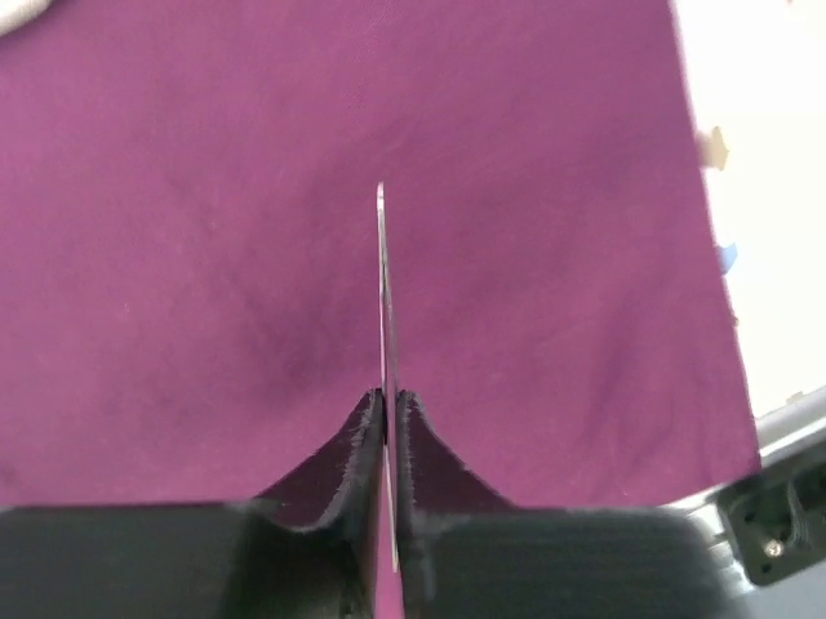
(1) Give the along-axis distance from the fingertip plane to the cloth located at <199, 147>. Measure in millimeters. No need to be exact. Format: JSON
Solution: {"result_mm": 74}
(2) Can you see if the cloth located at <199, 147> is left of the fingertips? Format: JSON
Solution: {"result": true}
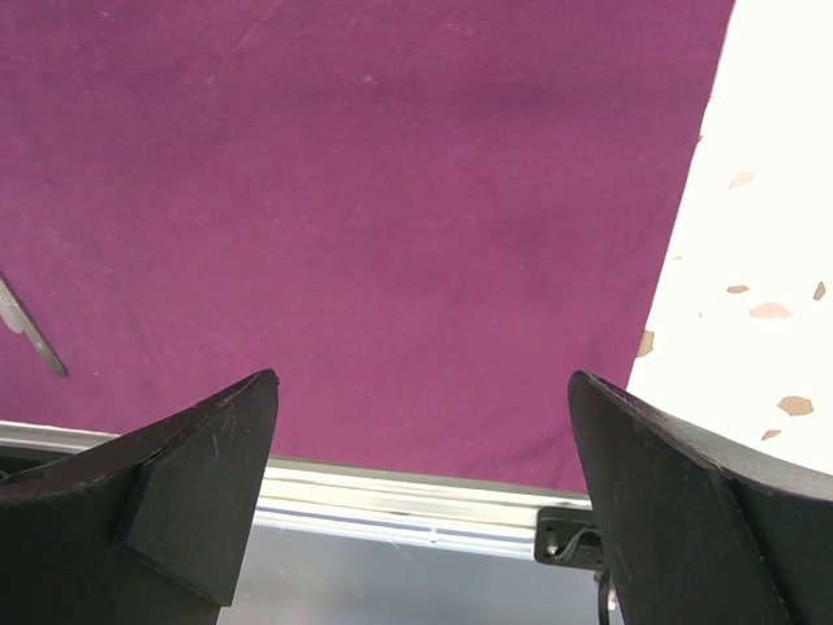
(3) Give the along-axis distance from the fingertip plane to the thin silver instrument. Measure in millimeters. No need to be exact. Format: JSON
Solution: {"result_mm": 144}
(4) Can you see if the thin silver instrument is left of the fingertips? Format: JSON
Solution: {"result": true}
